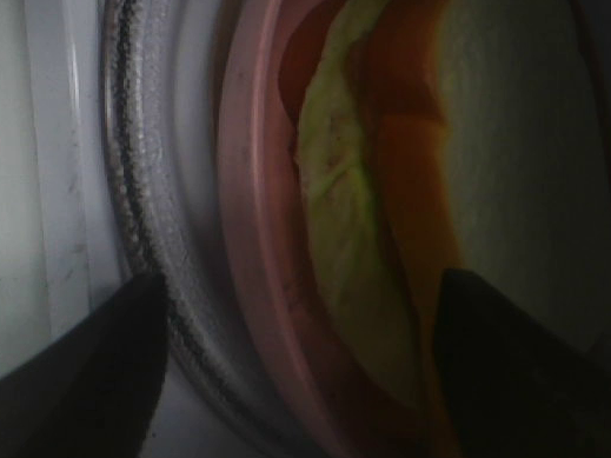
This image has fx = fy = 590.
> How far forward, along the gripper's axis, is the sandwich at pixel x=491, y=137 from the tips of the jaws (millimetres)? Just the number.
53
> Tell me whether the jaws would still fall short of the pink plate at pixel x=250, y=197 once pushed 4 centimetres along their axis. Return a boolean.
False
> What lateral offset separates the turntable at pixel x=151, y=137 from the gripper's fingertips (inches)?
left 1.5
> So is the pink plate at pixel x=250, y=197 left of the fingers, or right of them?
left
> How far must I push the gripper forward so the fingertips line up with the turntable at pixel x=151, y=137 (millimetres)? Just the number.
41
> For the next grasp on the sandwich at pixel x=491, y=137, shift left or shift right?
right
